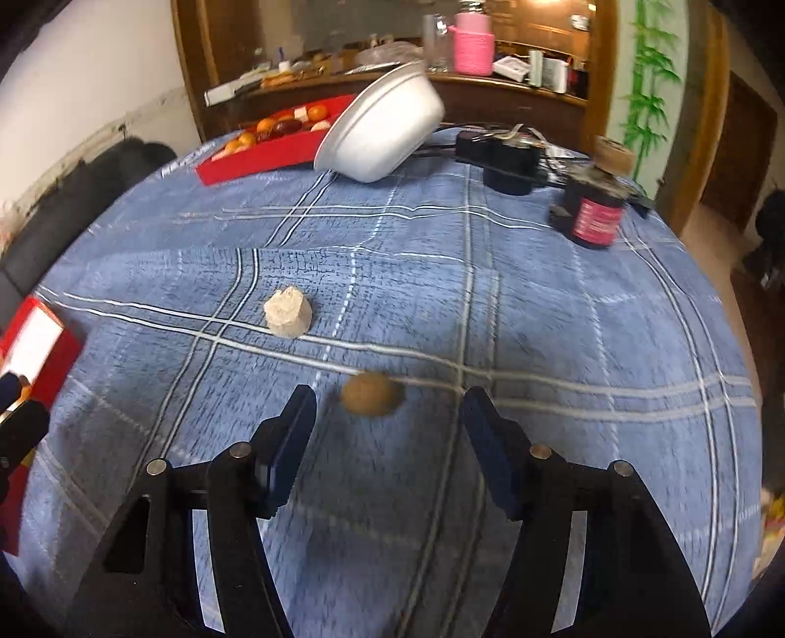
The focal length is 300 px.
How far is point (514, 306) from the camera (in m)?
0.16
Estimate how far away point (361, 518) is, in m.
0.10
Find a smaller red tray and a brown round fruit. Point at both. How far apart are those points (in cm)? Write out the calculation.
Smaller red tray: pixel (293, 149), depth ≈ 28.6 cm
Brown round fruit: pixel (369, 393), depth ≈ 11.9 cm
Difference in the image plane ≈ 24.1 cm
Depth difference = 28.6 - 11.9 = 16.7 cm
Straight-line distance = sqrt(difference in the image plane^2 + depth difference^2) = sqrt(24.1^2 + 16.7^2) = 29.3 cm
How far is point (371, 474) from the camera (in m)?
0.11
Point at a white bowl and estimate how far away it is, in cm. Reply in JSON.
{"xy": [393, 116], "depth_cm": 19.3}
